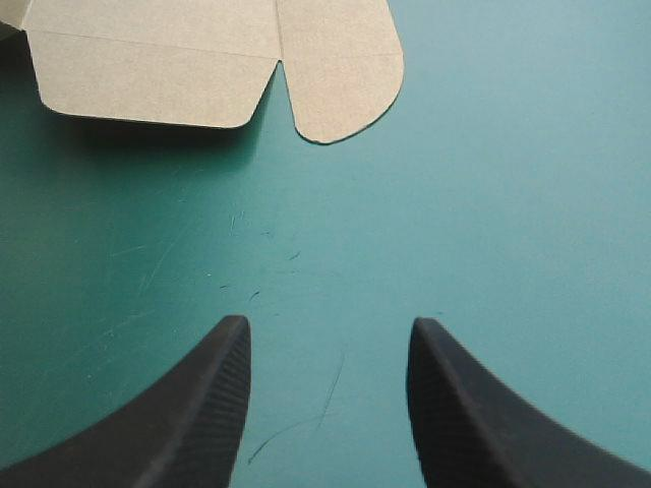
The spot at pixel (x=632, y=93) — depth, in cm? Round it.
The depth is 39 centimetres.
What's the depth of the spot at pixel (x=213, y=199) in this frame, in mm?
Its depth is about 318 millimetres.
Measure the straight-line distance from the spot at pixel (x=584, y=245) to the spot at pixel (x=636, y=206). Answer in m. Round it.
Approximately 0.05 metres.
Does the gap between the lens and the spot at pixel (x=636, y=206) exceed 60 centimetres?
No.
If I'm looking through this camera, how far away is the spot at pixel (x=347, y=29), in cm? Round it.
The spot at pixel (x=347, y=29) sits about 43 centimetres away.
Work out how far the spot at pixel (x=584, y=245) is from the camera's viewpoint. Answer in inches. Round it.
Around 12 inches.
